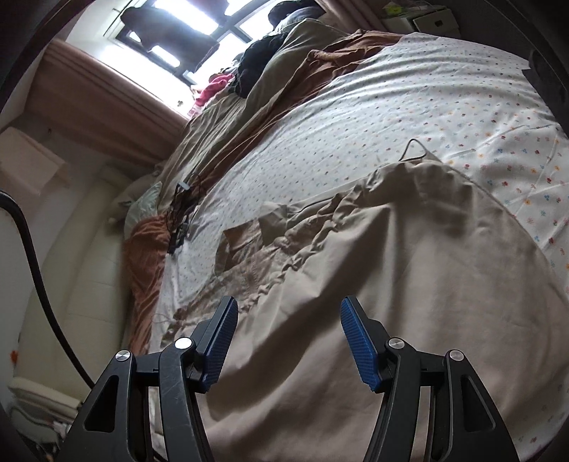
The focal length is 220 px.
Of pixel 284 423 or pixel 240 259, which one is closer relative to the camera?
pixel 284 423

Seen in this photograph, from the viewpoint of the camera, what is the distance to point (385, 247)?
0.690 ft

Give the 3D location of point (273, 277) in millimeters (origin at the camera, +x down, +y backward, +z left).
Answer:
(66, -303, 16)

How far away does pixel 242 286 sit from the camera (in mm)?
348

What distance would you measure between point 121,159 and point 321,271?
1.844 metres

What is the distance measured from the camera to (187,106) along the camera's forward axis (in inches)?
53.55

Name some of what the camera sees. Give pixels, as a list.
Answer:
- padded cream headboard (88, 256)

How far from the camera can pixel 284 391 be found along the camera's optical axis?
20.0 cm

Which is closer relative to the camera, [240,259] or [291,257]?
[291,257]

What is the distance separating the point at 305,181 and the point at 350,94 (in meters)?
0.287

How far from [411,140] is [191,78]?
243.1cm

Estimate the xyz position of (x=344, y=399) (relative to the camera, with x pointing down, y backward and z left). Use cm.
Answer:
(15.1, -14.8, -5.4)

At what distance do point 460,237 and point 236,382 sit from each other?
321 millimetres

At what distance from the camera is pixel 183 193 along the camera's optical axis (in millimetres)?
893

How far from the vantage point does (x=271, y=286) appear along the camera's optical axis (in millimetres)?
293

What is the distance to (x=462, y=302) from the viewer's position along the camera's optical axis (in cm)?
13.5

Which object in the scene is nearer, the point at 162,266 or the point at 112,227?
the point at 162,266

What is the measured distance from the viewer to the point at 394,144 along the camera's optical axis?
28.3 centimetres
